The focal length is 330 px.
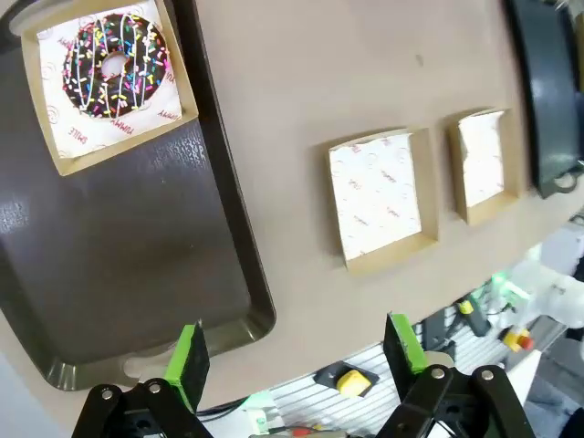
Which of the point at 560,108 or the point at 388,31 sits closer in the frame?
the point at 388,31

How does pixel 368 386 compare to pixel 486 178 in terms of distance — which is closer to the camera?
pixel 486 178

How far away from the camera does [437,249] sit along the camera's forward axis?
16.60 inches

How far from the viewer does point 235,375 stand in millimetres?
373

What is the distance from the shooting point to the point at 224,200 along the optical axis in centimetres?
31.0

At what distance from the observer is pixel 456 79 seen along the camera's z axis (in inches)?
14.52

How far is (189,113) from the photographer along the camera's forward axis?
0.257 metres

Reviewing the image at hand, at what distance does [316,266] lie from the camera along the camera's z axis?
1.205ft

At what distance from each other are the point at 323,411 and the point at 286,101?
612mm

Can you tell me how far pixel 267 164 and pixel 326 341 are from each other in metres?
0.233

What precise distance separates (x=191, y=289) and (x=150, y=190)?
0.109 metres

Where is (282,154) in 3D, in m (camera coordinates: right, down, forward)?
(-0.009, -0.069, 0.324)

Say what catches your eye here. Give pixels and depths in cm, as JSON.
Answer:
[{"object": "brown tray", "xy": [137, 265], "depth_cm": 30.1}, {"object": "dark sprinkled donut", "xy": [115, 62], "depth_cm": 21.5}]

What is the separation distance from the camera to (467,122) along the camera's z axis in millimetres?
375

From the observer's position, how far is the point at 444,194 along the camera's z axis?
1.325 feet

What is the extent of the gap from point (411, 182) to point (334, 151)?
114 millimetres

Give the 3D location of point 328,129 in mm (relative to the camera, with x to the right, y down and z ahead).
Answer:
(39, -98, 332)

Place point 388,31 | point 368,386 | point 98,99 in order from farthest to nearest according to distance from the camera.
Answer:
1. point 368,386
2. point 388,31
3. point 98,99
